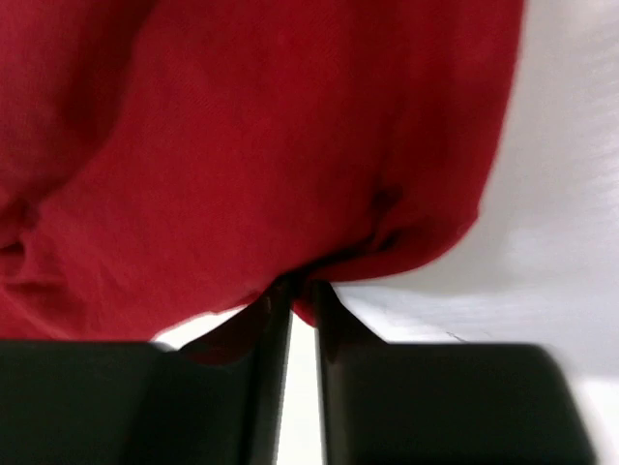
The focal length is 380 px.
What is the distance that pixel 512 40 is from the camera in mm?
87

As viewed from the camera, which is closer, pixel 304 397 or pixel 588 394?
pixel 588 394

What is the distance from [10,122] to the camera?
0.450 ft

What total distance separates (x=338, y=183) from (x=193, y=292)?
0.275 feet

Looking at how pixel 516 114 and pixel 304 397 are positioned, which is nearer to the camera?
pixel 516 114

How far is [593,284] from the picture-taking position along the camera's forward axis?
10.7 cm

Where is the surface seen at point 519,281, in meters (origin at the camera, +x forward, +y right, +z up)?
(0.116, 0.062, -0.016)

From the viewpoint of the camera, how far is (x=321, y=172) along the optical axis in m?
0.118

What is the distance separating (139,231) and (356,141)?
0.326 feet

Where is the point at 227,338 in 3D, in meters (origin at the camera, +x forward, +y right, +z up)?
(0.083, -0.020, -0.024)

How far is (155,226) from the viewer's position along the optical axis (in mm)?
152

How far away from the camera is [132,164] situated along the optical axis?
14.3 cm

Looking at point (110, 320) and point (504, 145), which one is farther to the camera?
point (110, 320)

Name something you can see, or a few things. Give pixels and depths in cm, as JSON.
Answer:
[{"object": "shirt", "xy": [242, 145], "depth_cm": 12.4}]

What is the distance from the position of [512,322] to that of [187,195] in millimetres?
121

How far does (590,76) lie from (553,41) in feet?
0.038

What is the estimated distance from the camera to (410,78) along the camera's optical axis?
101mm

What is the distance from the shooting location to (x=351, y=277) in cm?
13.5
